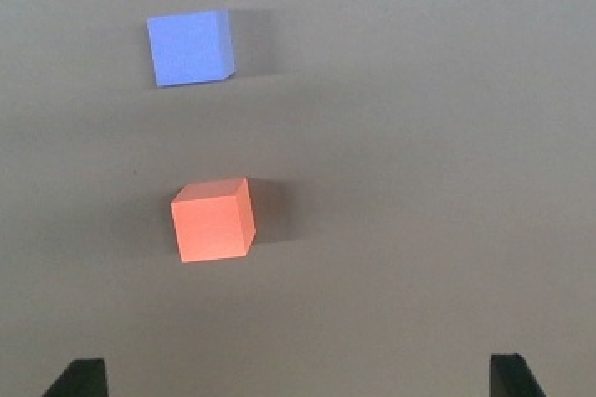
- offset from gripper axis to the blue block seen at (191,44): 11 centimetres to the left, 9 centimetres up.
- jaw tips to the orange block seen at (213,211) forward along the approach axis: 43 centimetres.
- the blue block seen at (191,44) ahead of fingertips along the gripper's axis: 41 centimetres.
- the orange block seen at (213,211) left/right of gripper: Left.
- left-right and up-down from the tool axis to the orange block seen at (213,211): 10 centimetres to the left, 6 centimetres down.
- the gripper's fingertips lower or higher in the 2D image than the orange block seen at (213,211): Lower.
